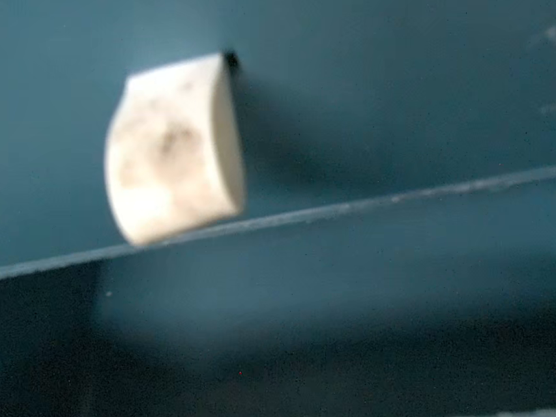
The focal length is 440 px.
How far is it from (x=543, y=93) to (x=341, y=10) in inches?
1.27

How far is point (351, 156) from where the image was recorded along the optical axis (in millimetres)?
71

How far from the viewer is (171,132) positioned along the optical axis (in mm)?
50

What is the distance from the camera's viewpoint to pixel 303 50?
57 millimetres

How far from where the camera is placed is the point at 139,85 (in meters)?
0.057

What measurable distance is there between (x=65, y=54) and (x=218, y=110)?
2.2 centimetres

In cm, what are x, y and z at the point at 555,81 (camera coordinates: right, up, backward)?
(3.9, 1.6, -6.0)

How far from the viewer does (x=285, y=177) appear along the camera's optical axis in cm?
7.4

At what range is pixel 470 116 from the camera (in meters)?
0.065

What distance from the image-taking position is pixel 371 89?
61 mm

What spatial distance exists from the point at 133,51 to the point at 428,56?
3.8 centimetres

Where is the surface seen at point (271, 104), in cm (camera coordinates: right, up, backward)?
(-0.1, 1.4, -6.3)

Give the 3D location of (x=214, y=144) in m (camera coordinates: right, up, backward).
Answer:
(-0.007, 0.006, -0.048)

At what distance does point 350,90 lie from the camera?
0.062m

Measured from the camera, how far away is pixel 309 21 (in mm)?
54

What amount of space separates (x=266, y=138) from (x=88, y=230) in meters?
0.042

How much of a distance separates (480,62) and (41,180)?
0.231 feet
